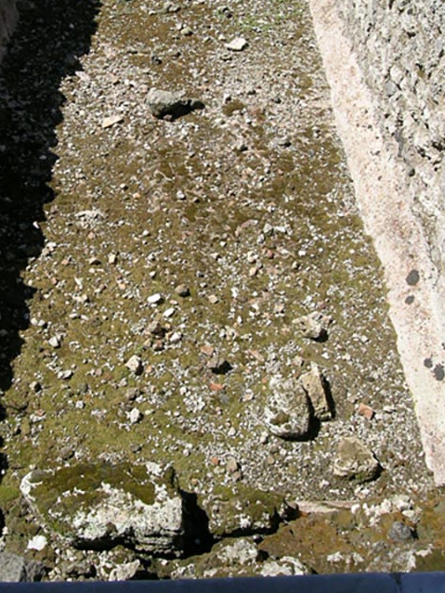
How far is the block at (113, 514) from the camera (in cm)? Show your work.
Endpoints: (24, 500), (186, 512)
Physical span ≈ 24.8 cm
Span in the image = √((186 - 24)² + (512 - 500)²) = 162 px
Focal length ≈ 770 px
Distance from the camera = focal length × physical span / span in the image = 770 × 24.8 / 162 = 117.9 cm
